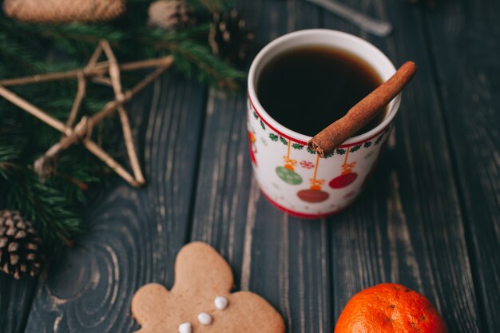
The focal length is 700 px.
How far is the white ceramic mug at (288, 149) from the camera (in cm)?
38.5
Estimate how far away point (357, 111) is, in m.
0.354
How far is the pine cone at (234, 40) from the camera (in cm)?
46.4
